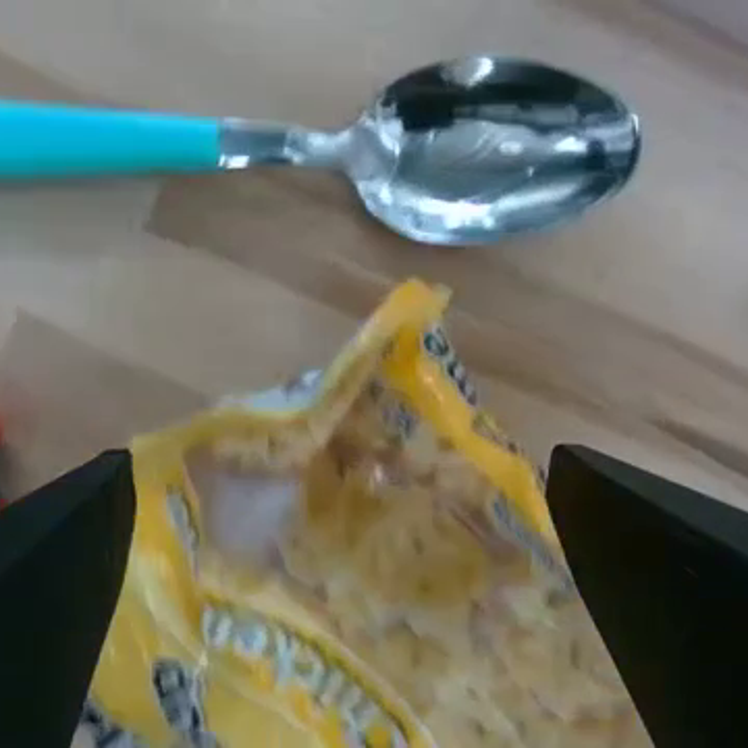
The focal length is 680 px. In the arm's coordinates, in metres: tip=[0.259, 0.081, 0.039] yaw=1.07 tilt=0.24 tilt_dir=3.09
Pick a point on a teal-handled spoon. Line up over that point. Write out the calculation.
Teal-handled spoon: at (237, 142)
Where the gripper would land: (362, 459)
Offset right in the image: about -0.028 m
Offset up in the image: about 0.062 m
Image right, in the arm's axes = (cos(yaw), sin(yaw)) = (cos(1.07), sin(1.07)) = (0.480, 0.877)
Image up, in the arm's axes = (-sin(yaw), cos(yaw)) = (-0.877, 0.480)
Move = offset right * image right + offset up * image up = -0.028 * (0.480, 0.877) + 0.062 * (-0.877, 0.480) = (-0.068, 0.005) m
Target = tip + move = (0.259, 0.081) + (-0.068, 0.005) = (0.191, 0.086) m
Length of the move = sqrt((-0.068)^2 + 0.005^2) = 0.068 m
Lined up to begin with (within 0.02 m)? 0.068 >= 0.02, so no
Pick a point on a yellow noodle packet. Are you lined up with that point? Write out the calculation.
Yellow noodle packet: at (360, 528)
Where the gripper would land: (362, 459)
Offset right in the image: about 0.000 m
Offset up in the image: about -0.013 m
Image right, in the arm's axes = (cos(yaw), sin(yaw)) = (cos(1.07), sin(1.07)) = (0.480, 0.877)
Image up, in the arm's axes = (-sin(yaw), cos(yaw)) = (-0.877, 0.480)
Move = offset right * image right + offset up * image up = 0.000 * (0.480, 0.877) + (-0.013) * (-0.877, 0.480) = (0.011, -0.006) m
Target = tip + move = (0.259, 0.081) + (0.011, -0.006) = (0.270, 0.075) m
Length of the move = sqrt(0.011^2 + (-0.006)^2) = 0.013 m
Lined up (within 0.02 m)? 0.013 < 0.02, so yes
